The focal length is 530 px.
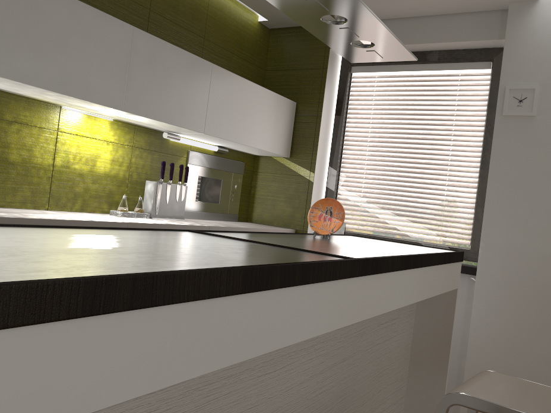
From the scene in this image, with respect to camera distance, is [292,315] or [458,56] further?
[458,56]

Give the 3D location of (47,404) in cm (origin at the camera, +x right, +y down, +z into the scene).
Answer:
(-30, 26, 69)

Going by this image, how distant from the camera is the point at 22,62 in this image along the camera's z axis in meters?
2.15

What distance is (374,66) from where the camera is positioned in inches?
156

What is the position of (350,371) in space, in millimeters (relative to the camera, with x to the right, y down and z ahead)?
(303, 670, 2153)

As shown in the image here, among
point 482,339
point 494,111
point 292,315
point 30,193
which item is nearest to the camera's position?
point 292,315

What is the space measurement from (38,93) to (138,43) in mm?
568

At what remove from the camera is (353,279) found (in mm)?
1536

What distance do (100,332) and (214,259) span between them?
412mm

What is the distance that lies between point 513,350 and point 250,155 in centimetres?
231

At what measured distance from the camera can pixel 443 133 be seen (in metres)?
3.71

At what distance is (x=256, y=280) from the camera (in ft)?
3.54

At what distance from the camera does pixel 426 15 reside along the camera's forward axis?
3585 millimetres

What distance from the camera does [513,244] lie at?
3.15 m

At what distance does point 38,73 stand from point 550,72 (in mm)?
2776

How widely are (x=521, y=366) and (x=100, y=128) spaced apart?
2.78 m

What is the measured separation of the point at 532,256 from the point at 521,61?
117cm

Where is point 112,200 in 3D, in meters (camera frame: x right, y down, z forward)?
(-0.95, -0.03, 3.06)

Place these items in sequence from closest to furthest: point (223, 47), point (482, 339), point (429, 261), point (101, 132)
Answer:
point (429, 261), point (101, 132), point (482, 339), point (223, 47)

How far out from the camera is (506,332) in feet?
10.3

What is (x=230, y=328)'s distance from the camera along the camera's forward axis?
3.36ft

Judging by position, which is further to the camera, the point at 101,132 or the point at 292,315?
the point at 101,132

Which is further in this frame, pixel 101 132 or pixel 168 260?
pixel 101 132
